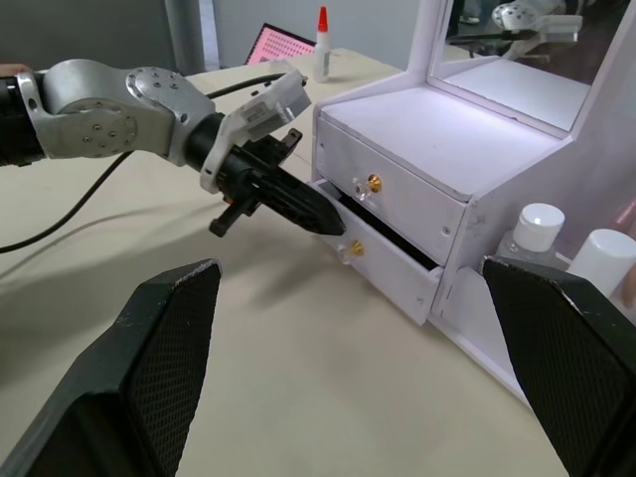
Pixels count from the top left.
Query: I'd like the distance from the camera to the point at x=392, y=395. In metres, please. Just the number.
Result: 0.265
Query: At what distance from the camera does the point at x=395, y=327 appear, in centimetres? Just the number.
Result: 30.7
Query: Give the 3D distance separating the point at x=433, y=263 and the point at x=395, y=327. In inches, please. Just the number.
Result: 2.6
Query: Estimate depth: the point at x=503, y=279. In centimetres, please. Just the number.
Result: 9.4
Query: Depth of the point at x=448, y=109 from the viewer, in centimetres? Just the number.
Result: 33.2
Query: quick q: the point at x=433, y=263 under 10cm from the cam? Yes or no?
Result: No
